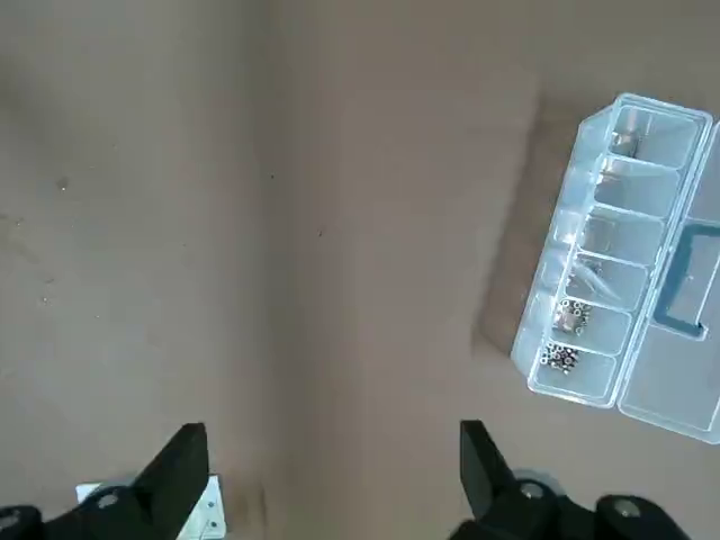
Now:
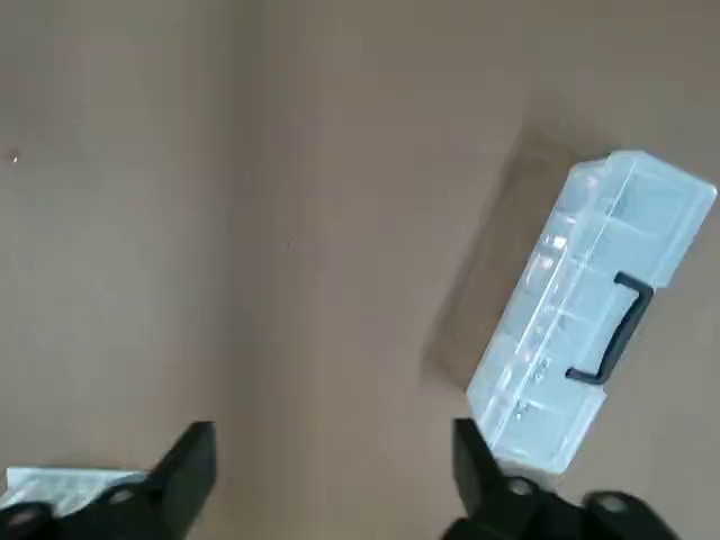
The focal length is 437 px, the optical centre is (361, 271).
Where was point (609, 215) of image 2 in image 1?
[624, 156]
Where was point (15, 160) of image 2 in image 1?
[62, 190]
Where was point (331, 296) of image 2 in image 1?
[366, 280]
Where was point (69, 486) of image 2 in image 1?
hidden
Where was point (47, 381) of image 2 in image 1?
[106, 400]
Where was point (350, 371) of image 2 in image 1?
[394, 352]
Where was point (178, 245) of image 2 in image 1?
[216, 250]
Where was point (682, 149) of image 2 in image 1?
[684, 90]
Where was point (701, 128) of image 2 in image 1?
[700, 68]
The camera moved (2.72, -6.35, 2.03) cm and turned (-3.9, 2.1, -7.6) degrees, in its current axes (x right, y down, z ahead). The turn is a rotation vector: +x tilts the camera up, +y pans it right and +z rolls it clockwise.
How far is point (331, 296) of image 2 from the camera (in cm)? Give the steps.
In image 1: (366, 280)
Lens distortion: small
Without the rotation = (366, 280) rotated by (3.9, -2.1, 7.6) degrees = (351, 250)
Parallax in y = 250 − 296 = -46 px
Pixels from centre = 250 − 271 = -21 px
Depth = (focal length × move down − pixels from centre × move ahead) ÷ parallax = (437 × (-6.35) − (-21) × 2.03) ÷ (-46) = (-2774.95 − (-42.63)) ÷ (-46) = -2732.32 ÷ (-46) = 59.4 cm
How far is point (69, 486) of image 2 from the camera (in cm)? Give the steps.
In image 1: hidden, so can't triangulate
Estimated depth ≈ 64.0 cm
